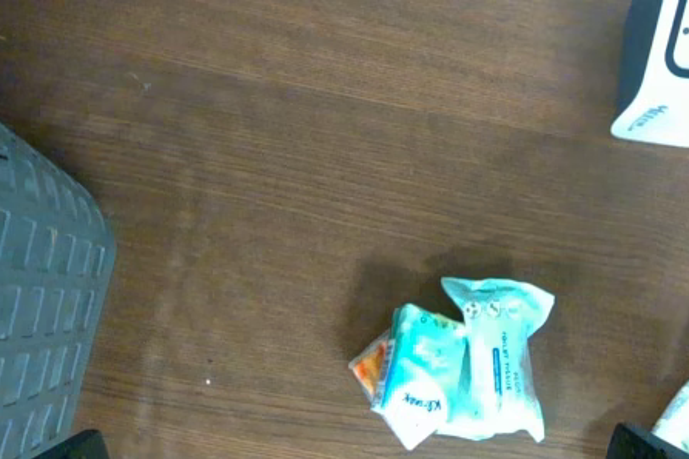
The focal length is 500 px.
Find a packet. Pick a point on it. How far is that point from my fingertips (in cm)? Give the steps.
Where the fingertips would meet: at (356, 455), depth: about 9.5 cm
Packet: at (506, 307), depth: about 35.1 cm
Forward = object depth - fingertip depth = 35.1 - 9.5 = 25.6 cm
Right of the fingertips: about 10.3 cm
Down from the fingertips: about -1.3 cm
Straight-line distance = sqrt(forward^2 + right^2 + down^2) = sqrt(25.6^2 + 10.3^2 + (-1.3)^2) = 27.6 cm
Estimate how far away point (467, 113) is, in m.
0.41
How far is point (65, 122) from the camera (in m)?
0.40
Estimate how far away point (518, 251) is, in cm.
39.7
